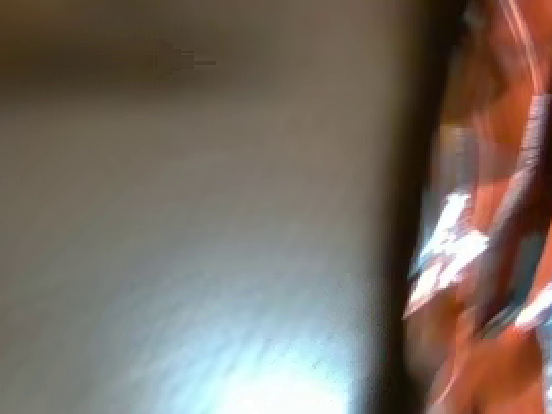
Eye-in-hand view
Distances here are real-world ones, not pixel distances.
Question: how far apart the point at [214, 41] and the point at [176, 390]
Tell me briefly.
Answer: Roughly 8.8 centimeters in a straight line.

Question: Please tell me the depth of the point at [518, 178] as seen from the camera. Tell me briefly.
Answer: Approximately 17.3 centimeters.

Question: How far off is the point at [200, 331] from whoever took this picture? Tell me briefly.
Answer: It's 17.0 centimeters away.

